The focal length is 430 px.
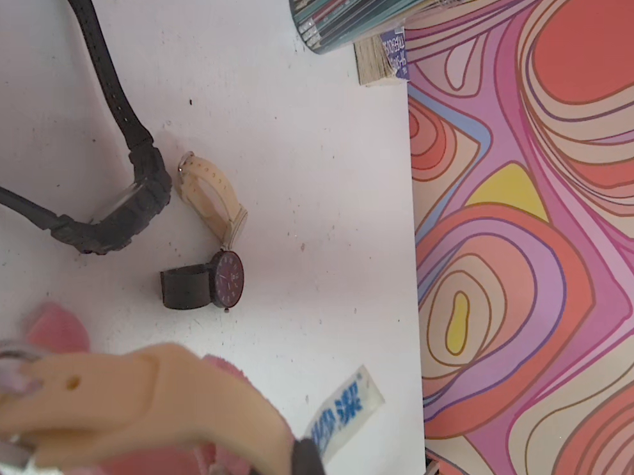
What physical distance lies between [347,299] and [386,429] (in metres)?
0.19

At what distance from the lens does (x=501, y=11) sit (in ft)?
2.26

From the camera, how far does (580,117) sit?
630 millimetres

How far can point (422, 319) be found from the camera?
0.75 metres

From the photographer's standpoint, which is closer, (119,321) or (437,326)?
(119,321)

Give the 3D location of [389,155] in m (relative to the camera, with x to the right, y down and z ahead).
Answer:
(0.101, -0.111, 0.623)

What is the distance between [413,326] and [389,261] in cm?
12.0

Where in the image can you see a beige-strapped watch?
[88,393]

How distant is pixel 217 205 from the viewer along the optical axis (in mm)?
301

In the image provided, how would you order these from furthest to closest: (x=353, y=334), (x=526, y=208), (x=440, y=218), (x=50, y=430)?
(x=440, y=218)
(x=526, y=208)
(x=353, y=334)
(x=50, y=430)

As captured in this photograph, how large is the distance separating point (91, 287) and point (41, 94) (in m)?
0.10

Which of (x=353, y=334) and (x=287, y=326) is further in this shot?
(x=353, y=334)

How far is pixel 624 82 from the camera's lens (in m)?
0.61

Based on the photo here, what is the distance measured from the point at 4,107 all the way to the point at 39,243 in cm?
6.7

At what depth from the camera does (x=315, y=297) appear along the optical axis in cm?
44.1

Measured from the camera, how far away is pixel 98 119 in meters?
0.24

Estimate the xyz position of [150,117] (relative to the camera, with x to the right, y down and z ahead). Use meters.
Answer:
(-0.113, -0.076, 0.278)

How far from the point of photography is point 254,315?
361mm
